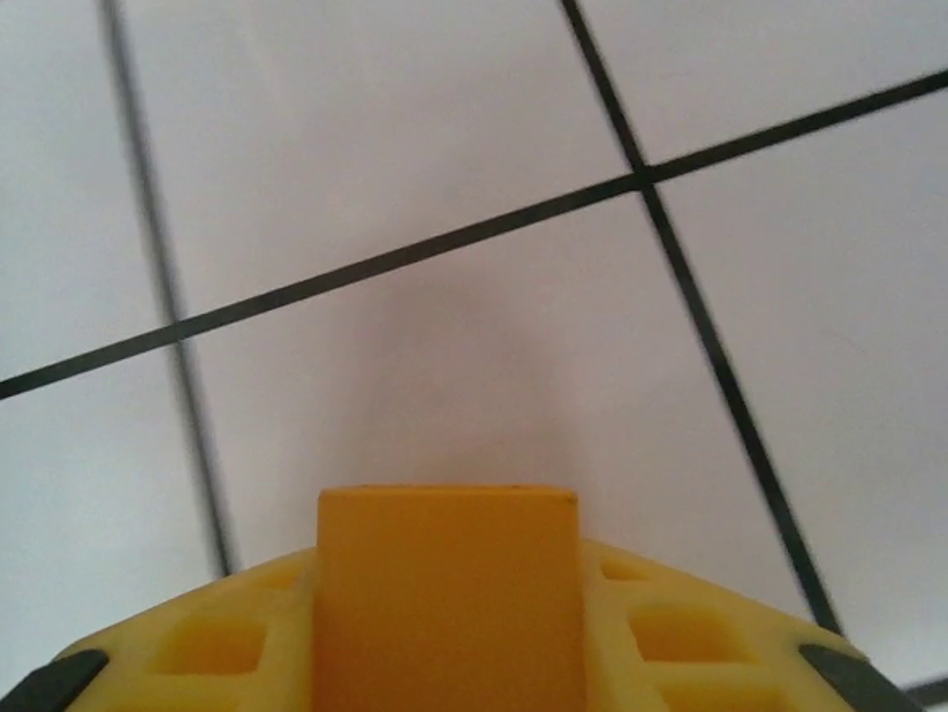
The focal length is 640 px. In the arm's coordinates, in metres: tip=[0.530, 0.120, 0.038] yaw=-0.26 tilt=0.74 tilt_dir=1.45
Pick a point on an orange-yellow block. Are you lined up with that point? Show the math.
Orange-yellow block: pixel (447, 573)
Where the gripper would land if lowered straight down: (443, 582)
Gap right in the picture: about 0.003 m
Gap up in the picture: about 0.003 m
Picture right, in the arm's axes = (cos(yaw), sin(yaw)) = (cos(-0.26), sin(-0.26)) = (0.966, -0.257)
Picture up, in the arm's axes = (-sin(yaw), cos(yaw)) = (0.257, 0.966)
Move = gap right * picture right + gap up * picture up = 0.003 * (0.966, -0.257) + 0.003 * (0.257, 0.966) = (0.004, 0.002) m
Goal = tip + move = (0.530, 0.120) + (0.004, 0.002) = (0.534, 0.122) m
Distance to move = sqrt(0.004^2 + 0.002^2) = 0.004 m
Lined up (within 0.02 m)? 0.004 < 0.02, so yes
